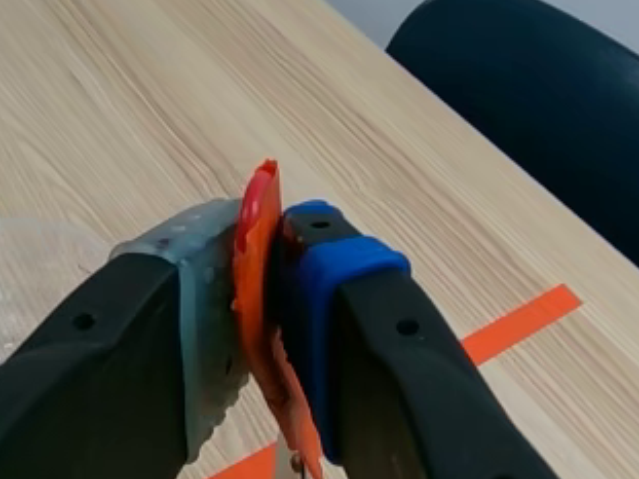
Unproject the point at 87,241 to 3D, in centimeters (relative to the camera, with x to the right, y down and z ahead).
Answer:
(-13.8, 0.1, 48.3)

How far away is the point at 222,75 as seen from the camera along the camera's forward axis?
64.1 cm

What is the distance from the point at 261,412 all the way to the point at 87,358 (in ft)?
1.20

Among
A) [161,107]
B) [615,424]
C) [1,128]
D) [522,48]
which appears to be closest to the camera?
[615,424]

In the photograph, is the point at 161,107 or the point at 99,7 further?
the point at 99,7

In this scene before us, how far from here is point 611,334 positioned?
51.5cm

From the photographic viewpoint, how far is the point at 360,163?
0.59m

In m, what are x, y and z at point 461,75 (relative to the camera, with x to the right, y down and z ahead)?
(0.120, -0.139, 0.674)

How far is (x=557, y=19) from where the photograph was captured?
644mm

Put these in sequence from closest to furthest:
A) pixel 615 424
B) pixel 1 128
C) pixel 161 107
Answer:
pixel 615 424 < pixel 1 128 < pixel 161 107

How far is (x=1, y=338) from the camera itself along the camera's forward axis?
0.44 meters

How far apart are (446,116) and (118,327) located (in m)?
0.59

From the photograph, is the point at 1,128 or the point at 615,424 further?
the point at 1,128

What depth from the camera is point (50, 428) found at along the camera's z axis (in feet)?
0.24

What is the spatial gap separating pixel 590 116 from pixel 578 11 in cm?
42.1

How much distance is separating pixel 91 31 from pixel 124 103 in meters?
0.10

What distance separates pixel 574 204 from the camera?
2.056 ft

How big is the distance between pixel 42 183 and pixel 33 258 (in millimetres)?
94

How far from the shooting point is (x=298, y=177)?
0.57 m

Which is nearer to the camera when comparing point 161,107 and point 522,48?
point 161,107

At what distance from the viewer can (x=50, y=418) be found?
74mm

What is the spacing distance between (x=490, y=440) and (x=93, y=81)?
0.59m

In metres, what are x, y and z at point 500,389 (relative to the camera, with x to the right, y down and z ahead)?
(0.106, 0.088, 0.472)
